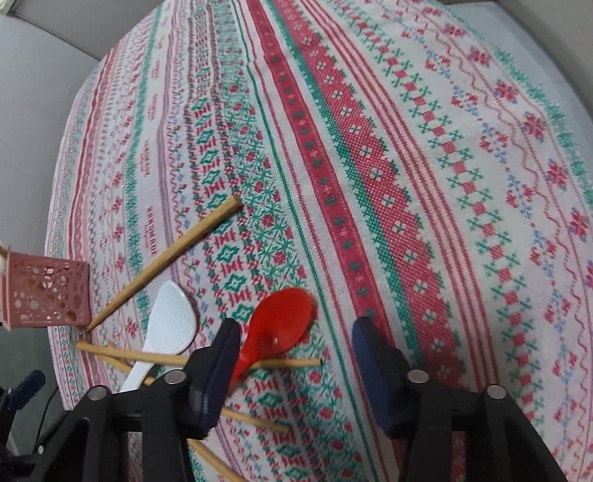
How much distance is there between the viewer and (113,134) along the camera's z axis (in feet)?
0.826

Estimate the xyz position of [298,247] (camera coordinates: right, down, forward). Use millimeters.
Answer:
(1, -1, 141)

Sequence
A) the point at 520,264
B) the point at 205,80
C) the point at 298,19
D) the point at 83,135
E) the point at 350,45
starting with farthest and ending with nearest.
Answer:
the point at 83,135, the point at 205,80, the point at 298,19, the point at 350,45, the point at 520,264

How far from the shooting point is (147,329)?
18.2cm

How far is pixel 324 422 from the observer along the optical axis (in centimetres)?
12.5

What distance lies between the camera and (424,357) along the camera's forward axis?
11.1cm

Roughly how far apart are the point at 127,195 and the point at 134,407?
213 millimetres

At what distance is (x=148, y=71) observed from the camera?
9.73 inches

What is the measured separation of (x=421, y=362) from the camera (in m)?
0.111

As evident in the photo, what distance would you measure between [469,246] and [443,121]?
2.56 inches

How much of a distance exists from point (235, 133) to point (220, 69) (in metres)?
0.078

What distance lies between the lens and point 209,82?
7.52 inches

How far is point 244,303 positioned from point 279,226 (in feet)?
0.152

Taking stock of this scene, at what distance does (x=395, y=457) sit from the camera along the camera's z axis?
0.107 meters

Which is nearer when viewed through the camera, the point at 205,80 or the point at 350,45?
the point at 350,45

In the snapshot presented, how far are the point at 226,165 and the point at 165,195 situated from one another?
5.9 cm

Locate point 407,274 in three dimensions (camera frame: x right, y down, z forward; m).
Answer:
(0.050, 0.011, 0.119)

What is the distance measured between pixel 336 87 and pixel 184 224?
0.131 metres

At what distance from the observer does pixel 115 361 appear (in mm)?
191

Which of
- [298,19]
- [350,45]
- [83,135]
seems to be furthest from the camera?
[83,135]

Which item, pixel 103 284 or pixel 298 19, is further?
pixel 103 284

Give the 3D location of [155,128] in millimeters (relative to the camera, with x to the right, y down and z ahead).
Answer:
(-128, -110, 210)

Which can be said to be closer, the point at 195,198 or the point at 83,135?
the point at 195,198
